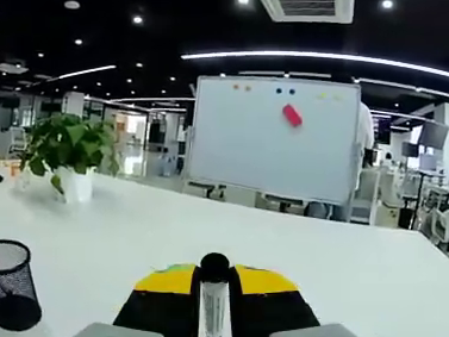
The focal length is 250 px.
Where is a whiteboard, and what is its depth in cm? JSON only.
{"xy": [244, 144], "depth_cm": 131.9}
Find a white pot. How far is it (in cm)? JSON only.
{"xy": [78, 185], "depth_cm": 77.1}
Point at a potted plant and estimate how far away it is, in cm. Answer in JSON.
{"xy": [67, 144], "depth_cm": 68.2}
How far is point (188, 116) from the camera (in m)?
4.411
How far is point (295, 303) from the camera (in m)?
0.072
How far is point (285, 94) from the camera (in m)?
1.215
